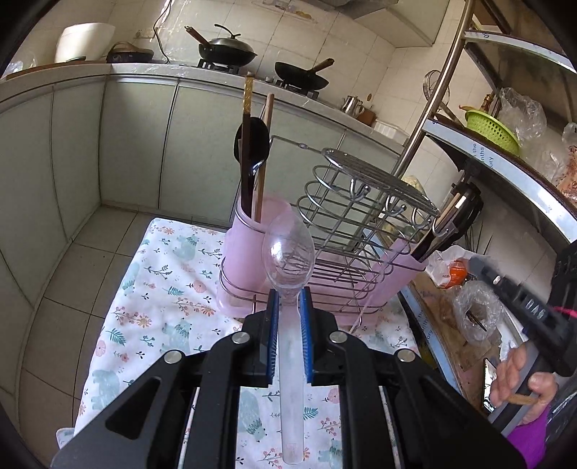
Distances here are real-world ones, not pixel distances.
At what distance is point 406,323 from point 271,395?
1.021ft

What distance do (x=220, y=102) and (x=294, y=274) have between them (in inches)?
35.40

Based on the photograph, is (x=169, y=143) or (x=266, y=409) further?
(x=169, y=143)

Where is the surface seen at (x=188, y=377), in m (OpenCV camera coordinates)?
(-0.036, 0.050, 0.061)

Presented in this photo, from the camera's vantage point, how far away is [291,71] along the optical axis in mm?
882

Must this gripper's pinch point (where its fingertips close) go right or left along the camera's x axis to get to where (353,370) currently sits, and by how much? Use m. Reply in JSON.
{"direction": "right", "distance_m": 0.020}

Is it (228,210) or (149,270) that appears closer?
(149,270)

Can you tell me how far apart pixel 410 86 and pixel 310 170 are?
0.88 metres

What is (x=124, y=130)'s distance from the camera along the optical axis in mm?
699

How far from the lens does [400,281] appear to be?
28.9 cm

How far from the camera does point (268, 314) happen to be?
9.5 centimetres

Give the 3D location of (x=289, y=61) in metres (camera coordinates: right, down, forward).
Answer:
(-0.004, -1.128, 1.090)

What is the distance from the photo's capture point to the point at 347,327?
345 mm

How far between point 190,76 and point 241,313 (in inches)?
35.05

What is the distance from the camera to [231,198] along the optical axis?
106.2 cm

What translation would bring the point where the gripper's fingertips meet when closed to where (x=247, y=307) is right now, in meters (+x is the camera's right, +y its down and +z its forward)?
(-0.057, 0.059, 0.156)

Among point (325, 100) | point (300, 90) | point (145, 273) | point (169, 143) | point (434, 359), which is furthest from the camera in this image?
point (325, 100)

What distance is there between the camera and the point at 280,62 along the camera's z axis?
34.74 inches

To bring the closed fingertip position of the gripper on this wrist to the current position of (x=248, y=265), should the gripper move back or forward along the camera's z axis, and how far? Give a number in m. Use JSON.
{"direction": "forward", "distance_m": 0.106}

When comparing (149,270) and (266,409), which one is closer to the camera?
(266,409)

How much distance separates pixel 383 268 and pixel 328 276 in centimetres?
10.3

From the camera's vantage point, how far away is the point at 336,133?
93.7 cm

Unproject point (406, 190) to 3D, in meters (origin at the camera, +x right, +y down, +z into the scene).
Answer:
(0.126, -0.051, 0.211)

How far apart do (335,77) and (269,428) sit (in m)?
1.68

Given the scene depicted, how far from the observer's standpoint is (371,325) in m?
0.37

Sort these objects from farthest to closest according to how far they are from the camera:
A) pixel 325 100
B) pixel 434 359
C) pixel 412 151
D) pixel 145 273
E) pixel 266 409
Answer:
pixel 325 100 > pixel 412 151 > pixel 434 359 > pixel 145 273 > pixel 266 409

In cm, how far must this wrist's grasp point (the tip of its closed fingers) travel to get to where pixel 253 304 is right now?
17.0
